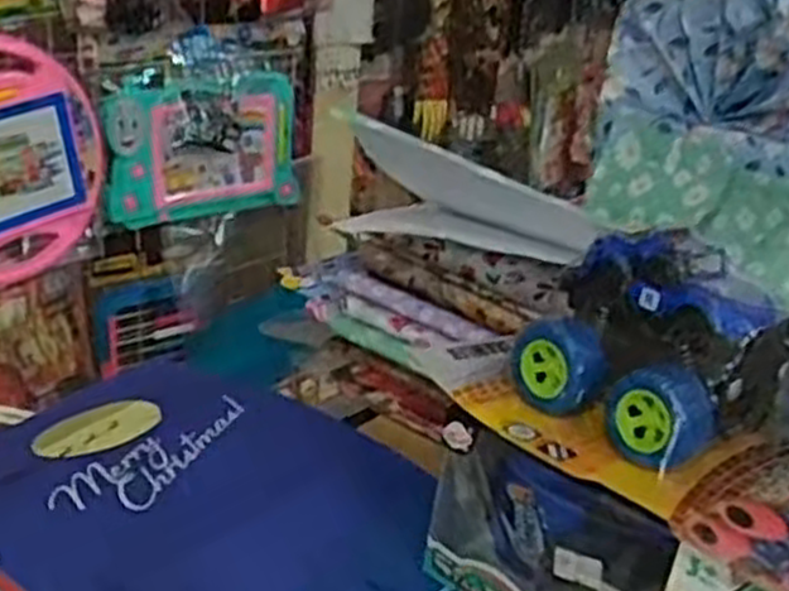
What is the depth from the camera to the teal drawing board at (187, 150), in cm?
133.6
